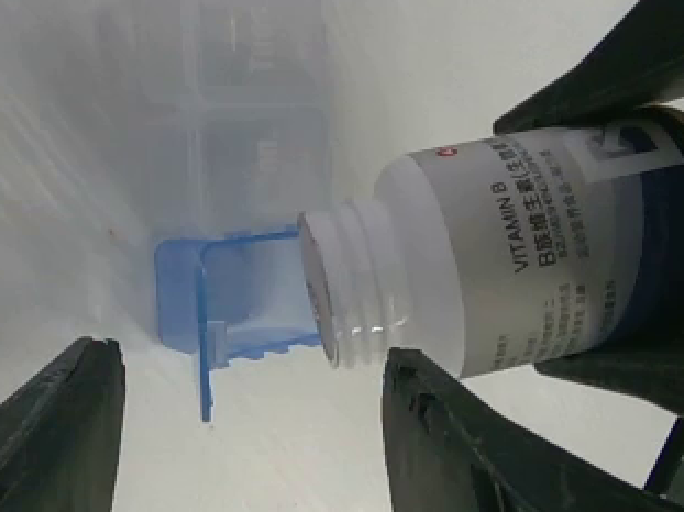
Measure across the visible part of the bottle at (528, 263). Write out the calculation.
Physical size ~ 4.7 cm
Edges: (503, 137), (547, 359)
Apparent size = sqrt((547 - 503)**2 + (359 - 137)**2) = 226 px
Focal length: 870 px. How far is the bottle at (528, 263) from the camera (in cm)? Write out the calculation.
Depth = focal length * physical size / apparent size = 870 * 4.7 / 226 = 18.1 cm
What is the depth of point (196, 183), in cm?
18.5
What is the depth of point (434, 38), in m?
0.264
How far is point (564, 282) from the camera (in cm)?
16.8
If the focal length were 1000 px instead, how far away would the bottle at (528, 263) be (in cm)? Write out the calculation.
Depth = focal length * physical size / apparent size = 1000 * 4.7 / 226 = 20.8 cm
